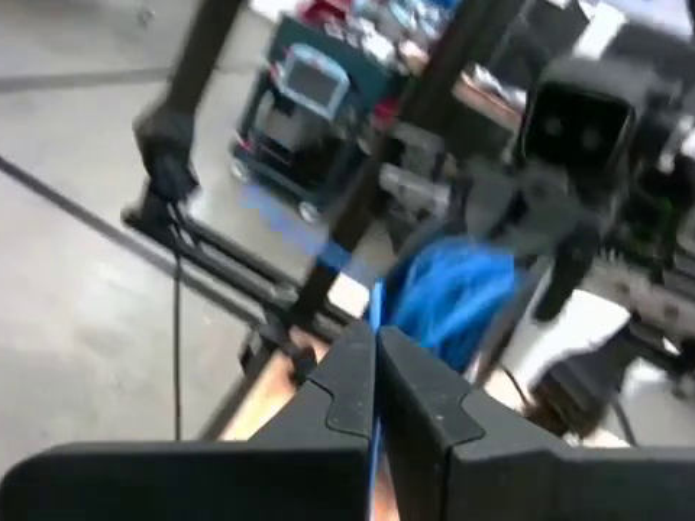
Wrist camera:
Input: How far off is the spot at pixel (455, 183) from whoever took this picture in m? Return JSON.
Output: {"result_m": 0.22}
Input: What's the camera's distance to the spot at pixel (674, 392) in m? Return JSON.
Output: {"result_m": 3.02}
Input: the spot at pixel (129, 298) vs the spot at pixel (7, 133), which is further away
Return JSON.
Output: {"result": "spot at pixel (7, 133)"}
